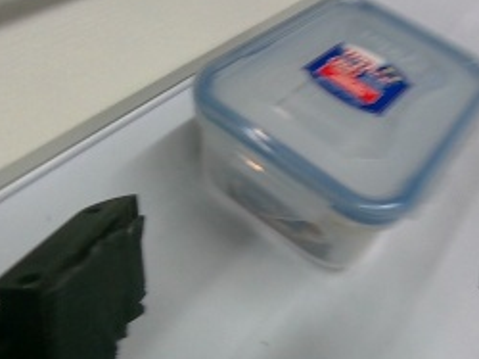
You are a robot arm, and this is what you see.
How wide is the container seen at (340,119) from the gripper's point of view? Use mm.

Just about 89 millimeters.

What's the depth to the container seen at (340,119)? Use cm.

That's 14.9 centimeters.

